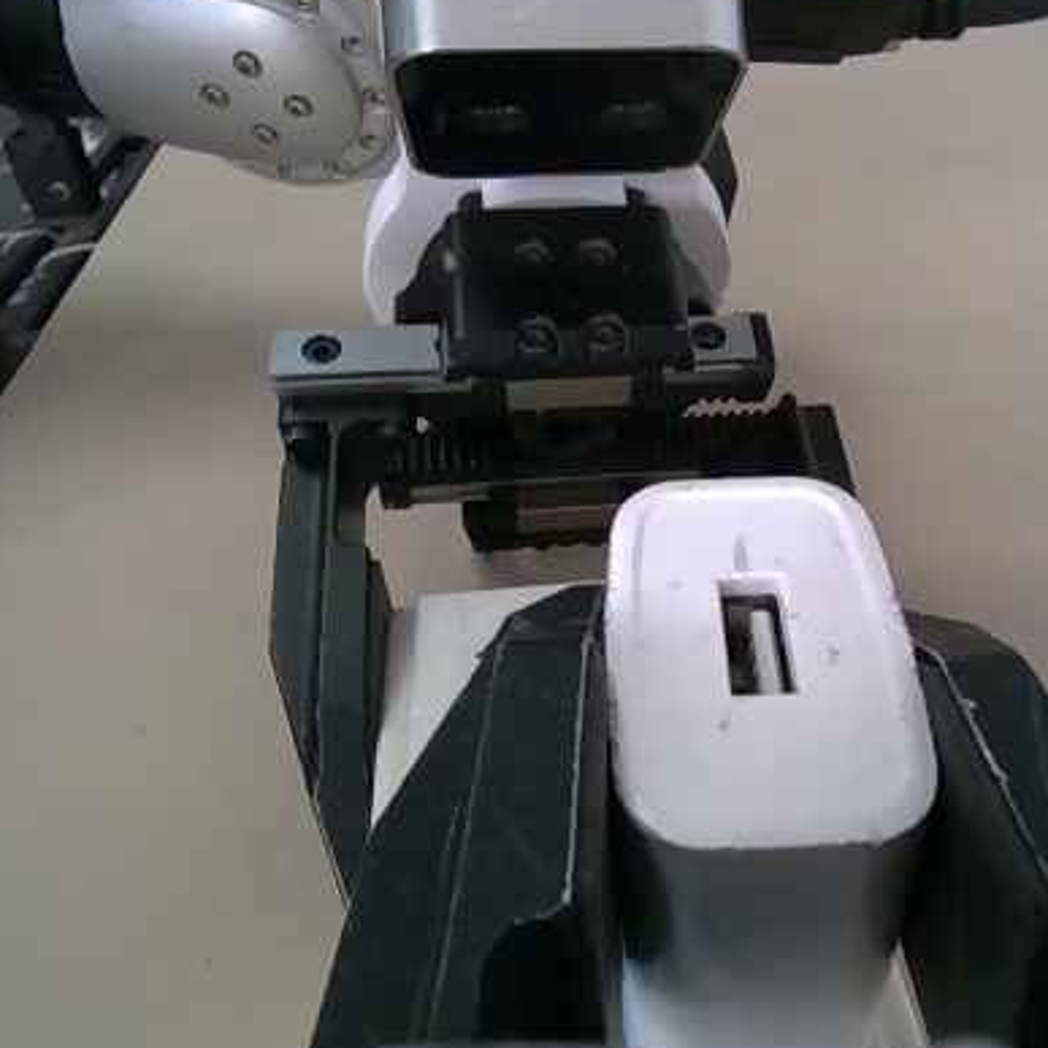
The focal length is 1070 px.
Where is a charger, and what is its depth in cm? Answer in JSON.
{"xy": [754, 691], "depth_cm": 7.9}
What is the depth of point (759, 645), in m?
0.081
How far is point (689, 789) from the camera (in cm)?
7.0
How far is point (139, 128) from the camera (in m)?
0.237
